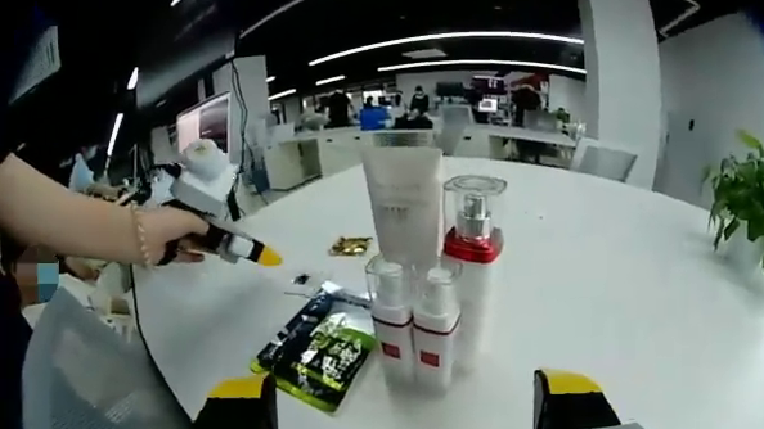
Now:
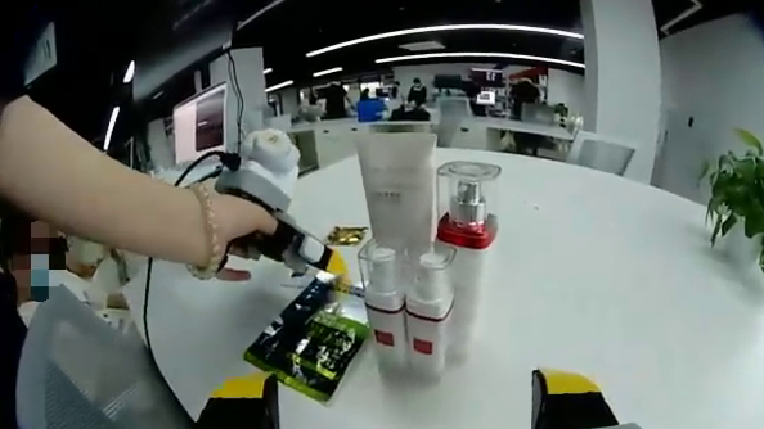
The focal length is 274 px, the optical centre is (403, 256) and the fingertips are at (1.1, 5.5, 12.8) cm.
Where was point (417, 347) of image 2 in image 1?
[424, 359]
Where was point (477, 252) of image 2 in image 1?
[483, 266]
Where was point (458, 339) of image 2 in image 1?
[464, 353]
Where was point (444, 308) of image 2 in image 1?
[450, 322]
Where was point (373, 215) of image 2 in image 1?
[380, 228]
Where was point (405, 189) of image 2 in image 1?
[412, 204]
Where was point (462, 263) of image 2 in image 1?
[469, 278]
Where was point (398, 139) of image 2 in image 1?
[404, 154]
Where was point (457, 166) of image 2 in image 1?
[463, 180]
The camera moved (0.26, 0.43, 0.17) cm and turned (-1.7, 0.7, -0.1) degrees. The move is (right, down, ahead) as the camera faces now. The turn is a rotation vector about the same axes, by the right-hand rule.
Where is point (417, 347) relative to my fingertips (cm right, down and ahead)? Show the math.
In image 1: (424, 359)
Lens distortion: small
Corrected for the turn = (424, 359) rotated by (1.7, -0.7, 0.1) degrees = (420, 350)
Parallax in x = 420 - 417 = 3 px, too small to triangulate
Depth ≈ 19.3 cm
Right of the camera ≈ 1.0 cm
Down from the camera ≈ 6.7 cm
Offset = (right, down, depth) - fingertips = (1.0, 6.7, 19.3) - (1.1, 5.5, 12.8) = (-0.1, 1.2, 6.5) cm
Would the fingertips close on that exact spot? no
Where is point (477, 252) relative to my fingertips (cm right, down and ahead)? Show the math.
In image 1: (483, 266)
Lens distortion: small
Corrected for the turn = (483, 266) rotated by (1.7, -0.7, 0.1) degrees = (479, 258)
Parallax in y = 258 - 252 = 6 px, too small to triangulate
Depth ≈ 17.2 cm
Right of the camera ≈ 4.8 cm
Down from the camera ≈ -0.3 cm
Offset = (right, down, depth) - fingertips = (4.8, -0.3, 17.2) - (1.1, 5.5, 12.8) = (3.7, -5.8, 4.4) cm
Would the fingertips close on that exact spot? no
